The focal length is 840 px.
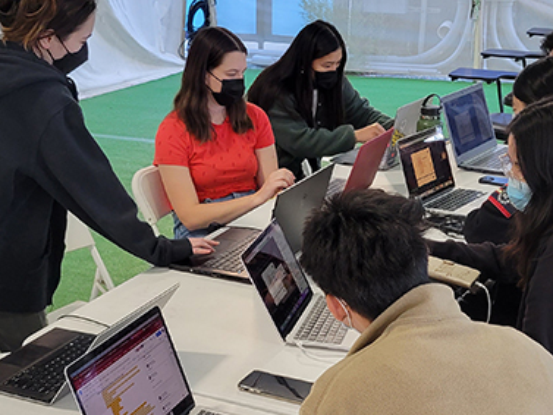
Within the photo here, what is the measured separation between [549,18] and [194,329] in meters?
7.77

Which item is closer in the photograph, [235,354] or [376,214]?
[376,214]

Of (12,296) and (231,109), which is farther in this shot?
(231,109)

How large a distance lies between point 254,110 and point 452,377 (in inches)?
81.1

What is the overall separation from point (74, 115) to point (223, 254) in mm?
651

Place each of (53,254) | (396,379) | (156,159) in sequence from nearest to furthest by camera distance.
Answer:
(396,379), (53,254), (156,159)

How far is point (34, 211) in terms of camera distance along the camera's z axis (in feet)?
6.74

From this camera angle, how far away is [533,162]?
1935mm

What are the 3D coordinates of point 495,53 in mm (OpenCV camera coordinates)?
(1763, -1225, 6985)

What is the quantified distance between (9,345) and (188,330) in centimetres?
58

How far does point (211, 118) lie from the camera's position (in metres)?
2.91

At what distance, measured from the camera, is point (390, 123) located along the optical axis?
3.82 m

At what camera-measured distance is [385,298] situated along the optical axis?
4.48 feet

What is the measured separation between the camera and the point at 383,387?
1.14m

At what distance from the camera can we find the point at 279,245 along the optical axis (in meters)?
2.00

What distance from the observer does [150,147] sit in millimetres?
6443

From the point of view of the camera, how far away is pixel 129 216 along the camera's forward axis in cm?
200

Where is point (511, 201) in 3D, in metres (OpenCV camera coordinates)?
(0.68, -0.01, 2.47)

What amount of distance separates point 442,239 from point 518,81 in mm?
744

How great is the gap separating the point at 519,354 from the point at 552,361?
0.28ft

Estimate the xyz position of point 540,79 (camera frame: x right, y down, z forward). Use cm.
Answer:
(87, -41, 284)

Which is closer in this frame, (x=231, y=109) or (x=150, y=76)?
(x=231, y=109)

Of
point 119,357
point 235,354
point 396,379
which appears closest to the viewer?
point 396,379
